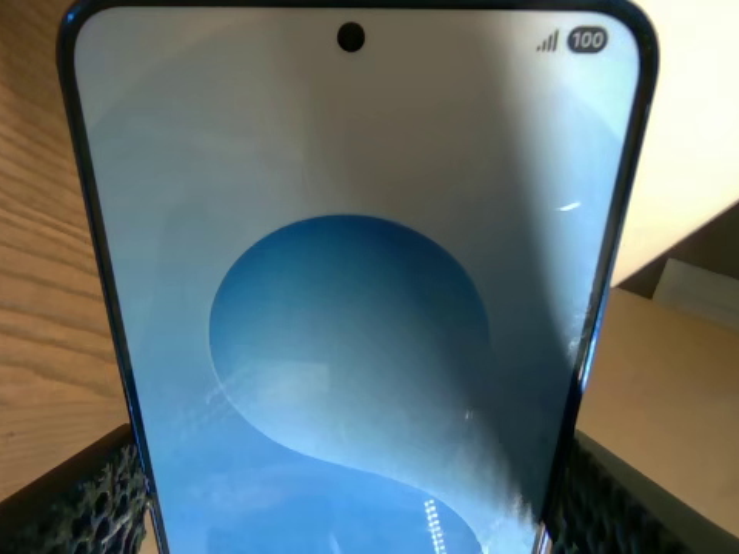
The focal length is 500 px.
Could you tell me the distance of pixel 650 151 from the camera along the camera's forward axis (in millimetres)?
466

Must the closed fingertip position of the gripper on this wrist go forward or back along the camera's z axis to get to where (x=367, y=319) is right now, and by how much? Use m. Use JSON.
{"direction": "back", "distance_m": 0.020}

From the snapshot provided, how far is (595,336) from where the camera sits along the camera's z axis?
7.7 cm

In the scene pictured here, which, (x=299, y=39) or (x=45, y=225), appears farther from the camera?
(x=45, y=225)

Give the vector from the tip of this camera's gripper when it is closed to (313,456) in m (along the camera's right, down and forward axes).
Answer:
(-0.006, -0.003, -0.010)

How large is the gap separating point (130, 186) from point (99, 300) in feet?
0.757

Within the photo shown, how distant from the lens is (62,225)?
0.748 feet

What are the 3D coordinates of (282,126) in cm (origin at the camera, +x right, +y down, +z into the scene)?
(-1.1, -2.0, 6.5)

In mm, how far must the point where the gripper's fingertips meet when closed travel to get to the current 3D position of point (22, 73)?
195

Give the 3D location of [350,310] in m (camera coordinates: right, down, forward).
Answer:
(-0.003, 0.005, 0.075)

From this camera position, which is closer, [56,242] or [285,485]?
[285,485]

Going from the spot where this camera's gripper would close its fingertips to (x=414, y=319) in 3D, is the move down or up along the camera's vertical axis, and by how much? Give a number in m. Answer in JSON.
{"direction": "up", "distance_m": 0.027}

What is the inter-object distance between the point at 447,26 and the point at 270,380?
57 mm

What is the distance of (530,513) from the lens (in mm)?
89

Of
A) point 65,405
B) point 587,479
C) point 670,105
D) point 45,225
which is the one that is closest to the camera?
point 587,479

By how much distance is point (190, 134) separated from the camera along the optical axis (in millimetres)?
65

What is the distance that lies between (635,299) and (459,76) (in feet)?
3.161

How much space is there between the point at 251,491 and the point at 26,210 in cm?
18.7

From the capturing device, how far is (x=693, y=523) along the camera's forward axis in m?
0.062

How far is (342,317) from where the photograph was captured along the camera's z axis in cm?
7.5

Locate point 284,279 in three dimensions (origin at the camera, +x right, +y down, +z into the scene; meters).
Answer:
(-0.013, 0.000, 0.073)

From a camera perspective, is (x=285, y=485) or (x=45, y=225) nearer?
(x=285, y=485)

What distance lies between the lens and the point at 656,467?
83.9 centimetres

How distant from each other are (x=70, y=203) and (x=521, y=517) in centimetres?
23.0

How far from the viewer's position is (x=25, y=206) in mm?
208

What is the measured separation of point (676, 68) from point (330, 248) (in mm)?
379

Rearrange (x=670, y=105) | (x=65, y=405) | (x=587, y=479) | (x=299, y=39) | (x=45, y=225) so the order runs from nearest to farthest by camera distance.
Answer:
1. (x=299, y=39)
2. (x=587, y=479)
3. (x=45, y=225)
4. (x=65, y=405)
5. (x=670, y=105)
